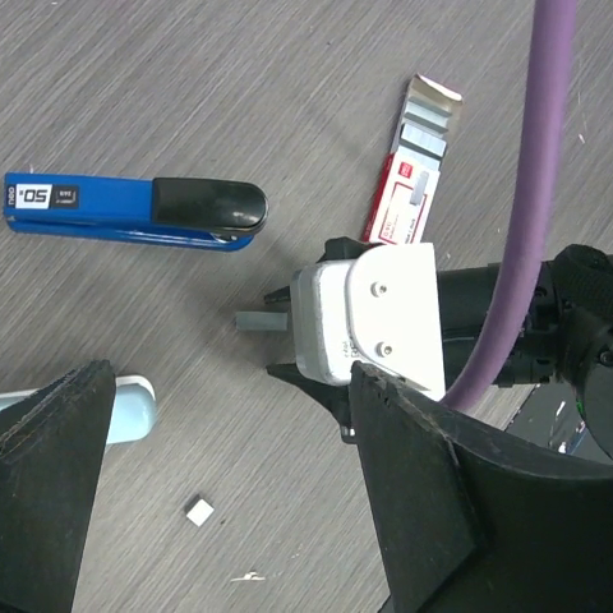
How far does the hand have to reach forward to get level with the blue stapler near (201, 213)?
13.1 centimeters.
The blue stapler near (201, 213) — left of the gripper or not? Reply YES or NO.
YES
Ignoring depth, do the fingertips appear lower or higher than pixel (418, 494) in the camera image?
Higher.
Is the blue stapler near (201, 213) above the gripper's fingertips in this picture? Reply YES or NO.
YES.
